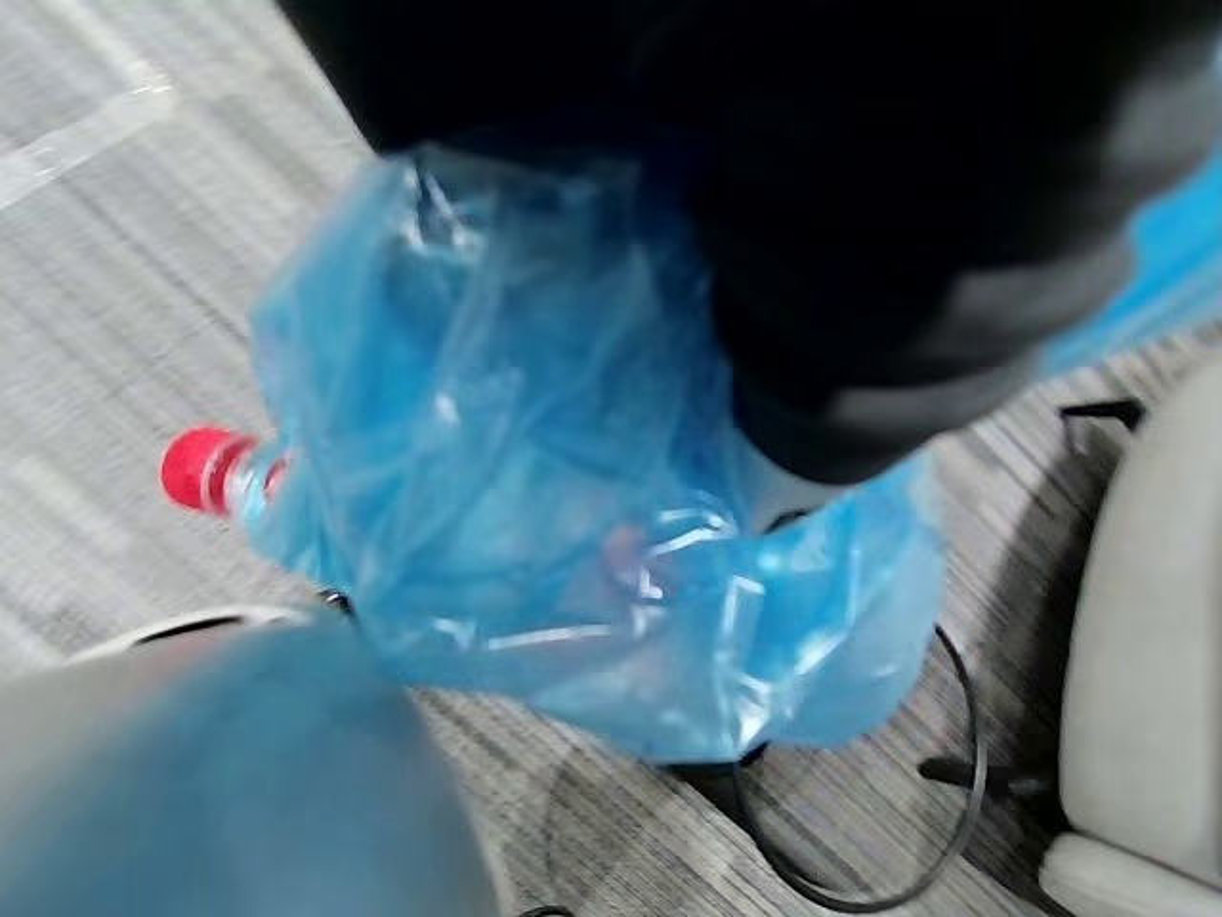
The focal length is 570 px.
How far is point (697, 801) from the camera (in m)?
0.60
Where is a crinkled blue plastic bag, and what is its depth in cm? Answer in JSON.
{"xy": [493, 373], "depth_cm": 6.9}
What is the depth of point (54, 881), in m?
0.08
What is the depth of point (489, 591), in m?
0.08
